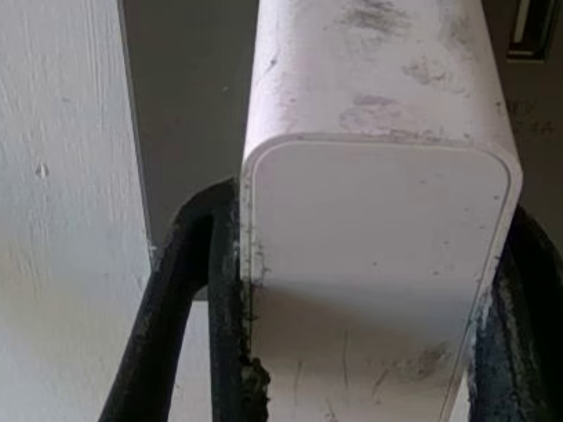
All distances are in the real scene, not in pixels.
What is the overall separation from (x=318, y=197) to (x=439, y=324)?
0.024 meters

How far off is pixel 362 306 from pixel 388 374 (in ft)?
0.041

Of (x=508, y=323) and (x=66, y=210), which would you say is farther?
(x=66, y=210)

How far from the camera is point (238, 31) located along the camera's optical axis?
132 mm

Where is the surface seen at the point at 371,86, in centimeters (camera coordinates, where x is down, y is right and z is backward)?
(-1.4, 1.0, -9.9)

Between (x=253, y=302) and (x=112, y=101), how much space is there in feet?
0.188

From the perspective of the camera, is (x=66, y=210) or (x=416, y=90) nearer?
(x=416, y=90)

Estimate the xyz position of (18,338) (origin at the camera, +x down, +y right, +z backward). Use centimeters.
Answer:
(2.7, -5.6, -19.0)

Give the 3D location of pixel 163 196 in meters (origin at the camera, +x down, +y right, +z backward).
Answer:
(-0.002, -0.020, -0.151)

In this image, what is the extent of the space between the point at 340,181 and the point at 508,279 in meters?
0.024

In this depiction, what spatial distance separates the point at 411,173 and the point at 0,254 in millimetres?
105

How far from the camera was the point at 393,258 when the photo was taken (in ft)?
0.340

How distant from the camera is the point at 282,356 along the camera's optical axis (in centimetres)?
11.4

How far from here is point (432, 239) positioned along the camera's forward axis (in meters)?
0.102

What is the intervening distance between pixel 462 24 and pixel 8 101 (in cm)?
8.1

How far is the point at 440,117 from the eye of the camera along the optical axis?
0.096 m

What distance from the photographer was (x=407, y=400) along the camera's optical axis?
0.119 meters

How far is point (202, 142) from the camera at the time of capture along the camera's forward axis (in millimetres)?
144

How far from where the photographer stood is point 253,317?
0.360 ft

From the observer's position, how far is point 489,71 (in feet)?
0.340
